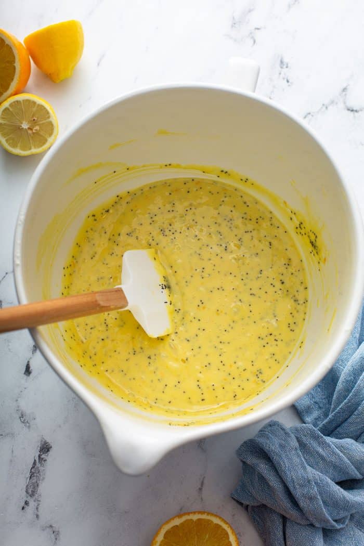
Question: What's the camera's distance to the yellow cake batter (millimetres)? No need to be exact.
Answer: Estimated at 769 millimetres.

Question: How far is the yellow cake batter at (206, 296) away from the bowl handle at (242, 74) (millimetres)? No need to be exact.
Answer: That's roughly 196 millimetres.

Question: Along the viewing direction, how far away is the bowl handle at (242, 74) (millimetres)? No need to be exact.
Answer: It's 694 millimetres away.

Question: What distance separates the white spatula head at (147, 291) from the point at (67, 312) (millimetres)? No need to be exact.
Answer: Around 130 millimetres.

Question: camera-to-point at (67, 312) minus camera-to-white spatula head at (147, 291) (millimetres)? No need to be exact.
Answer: Depth difference is -118 millimetres.

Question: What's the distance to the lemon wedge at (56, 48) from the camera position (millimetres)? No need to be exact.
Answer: Its depth is about 785 millimetres.

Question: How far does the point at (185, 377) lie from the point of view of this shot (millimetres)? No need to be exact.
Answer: Looks like 755 millimetres.

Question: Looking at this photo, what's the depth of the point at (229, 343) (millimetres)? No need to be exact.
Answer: Maybe 761 millimetres.

